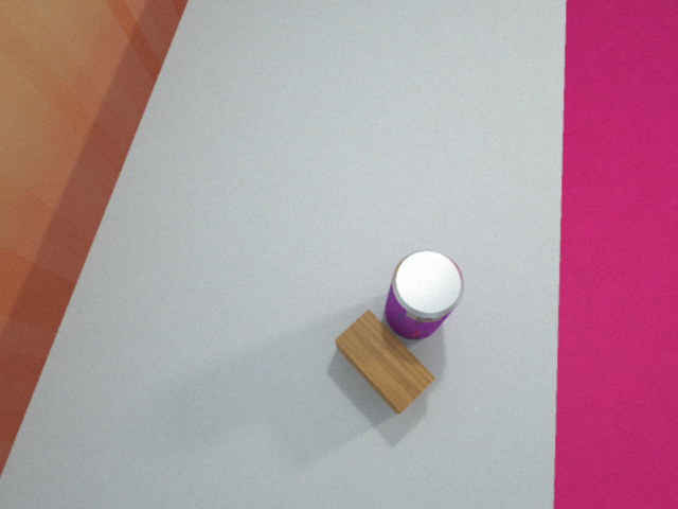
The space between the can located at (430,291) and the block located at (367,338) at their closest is 1.2 centimetres.
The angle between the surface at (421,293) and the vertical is 90°.
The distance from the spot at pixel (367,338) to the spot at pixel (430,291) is 9.3 centimetres.
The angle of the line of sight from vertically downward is 20°.
